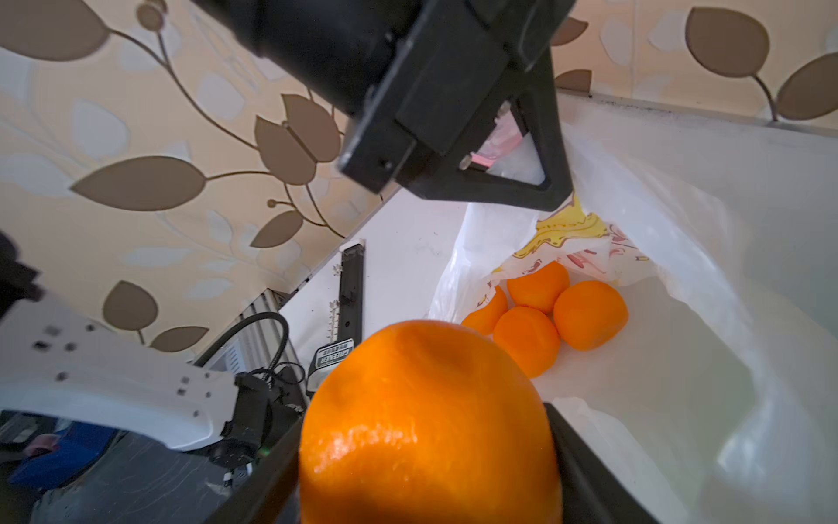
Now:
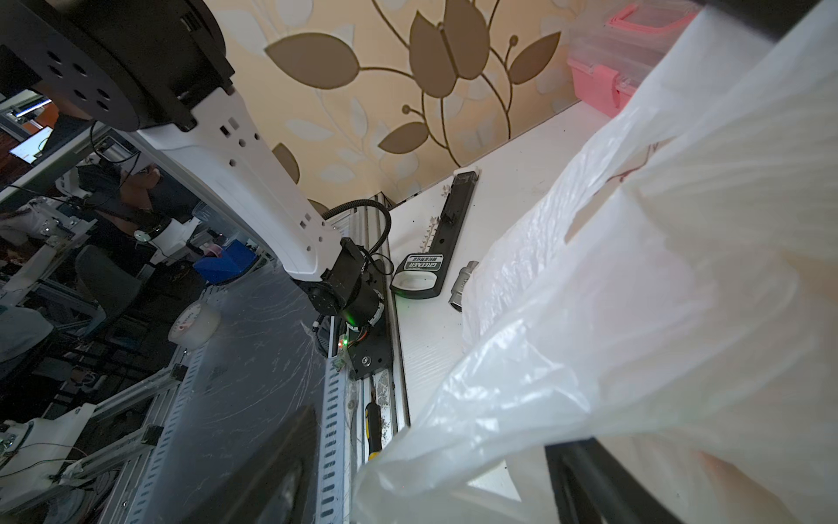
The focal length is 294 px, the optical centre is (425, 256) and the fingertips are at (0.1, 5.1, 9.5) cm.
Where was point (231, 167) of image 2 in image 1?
[63, 382]
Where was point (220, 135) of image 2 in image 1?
[37, 353]
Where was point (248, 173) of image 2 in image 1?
[87, 376]
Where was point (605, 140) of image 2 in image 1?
[446, 284]
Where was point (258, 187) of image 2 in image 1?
[106, 384]
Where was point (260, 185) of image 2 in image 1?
[108, 380]
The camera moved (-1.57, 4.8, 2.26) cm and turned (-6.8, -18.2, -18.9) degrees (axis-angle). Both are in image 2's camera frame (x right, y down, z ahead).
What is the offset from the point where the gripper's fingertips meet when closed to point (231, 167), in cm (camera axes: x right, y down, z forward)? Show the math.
In image 1: (63, 382)
Lens distortion: small, but non-square pixels can throw off triangulation
Depth by eye ≈ 25.3 cm
Right of the camera ≈ -16.8 cm
Down from the camera ≈ -7.2 cm
Offset = (right, down, depth) − fingertips = (-16.8, -7.2, 25.3) − (0.1, 5.1, 9.5) = (-16.9, -12.3, 15.8) cm
Is that point where the fingertips would close? no
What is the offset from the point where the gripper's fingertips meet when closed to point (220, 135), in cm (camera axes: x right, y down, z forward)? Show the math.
In image 1: (37, 353)
Lens distortion: small, but non-square pixels can throw off triangulation
Depth by eye ≈ 24.2 cm
Right of the camera ≈ -17.0 cm
Down from the camera ≈ -9.4 cm
Offset = (right, down, depth) − fingertips = (-17.0, -9.4, 24.2) − (0.1, 5.1, 9.5) = (-17.1, -14.5, 14.7) cm
Is that point where the fingertips would close? no
